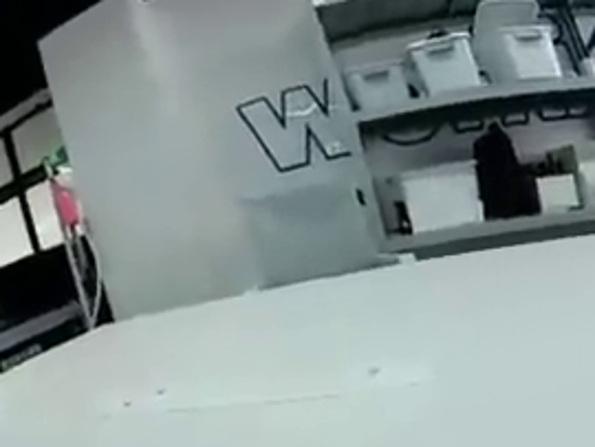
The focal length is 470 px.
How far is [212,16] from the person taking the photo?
105.60 inches

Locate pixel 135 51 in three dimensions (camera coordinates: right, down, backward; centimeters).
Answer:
(-86.4, -106.2, -252.1)

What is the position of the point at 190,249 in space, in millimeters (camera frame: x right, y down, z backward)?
(-587, 143, -2534)

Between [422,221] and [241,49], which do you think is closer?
[422,221]

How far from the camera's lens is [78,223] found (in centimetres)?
255.8

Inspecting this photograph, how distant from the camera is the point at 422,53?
1.871 meters

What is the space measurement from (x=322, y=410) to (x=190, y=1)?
2.931 m

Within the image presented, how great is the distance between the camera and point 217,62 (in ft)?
8.840

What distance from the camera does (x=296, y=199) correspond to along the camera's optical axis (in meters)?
1.961

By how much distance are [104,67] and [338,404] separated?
2742mm

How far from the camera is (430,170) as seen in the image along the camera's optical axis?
2119 mm

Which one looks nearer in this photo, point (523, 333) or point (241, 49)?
point (523, 333)

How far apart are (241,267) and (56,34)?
1947mm

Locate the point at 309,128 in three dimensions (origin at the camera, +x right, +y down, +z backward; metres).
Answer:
(0.086, -0.542, -2.636)

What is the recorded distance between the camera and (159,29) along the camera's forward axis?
2690 millimetres

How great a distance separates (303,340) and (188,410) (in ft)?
0.591

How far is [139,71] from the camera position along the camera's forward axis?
252.3cm

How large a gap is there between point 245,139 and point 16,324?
1.681 metres

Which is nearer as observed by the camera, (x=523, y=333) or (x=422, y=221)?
(x=523, y=333)

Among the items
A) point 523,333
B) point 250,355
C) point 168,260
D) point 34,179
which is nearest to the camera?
point 523,333

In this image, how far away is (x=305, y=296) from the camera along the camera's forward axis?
0.803 metres

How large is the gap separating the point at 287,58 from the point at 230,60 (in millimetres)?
339

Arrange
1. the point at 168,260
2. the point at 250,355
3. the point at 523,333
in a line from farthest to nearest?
the point at 168,260, the point at 250,355, the point at 523,333
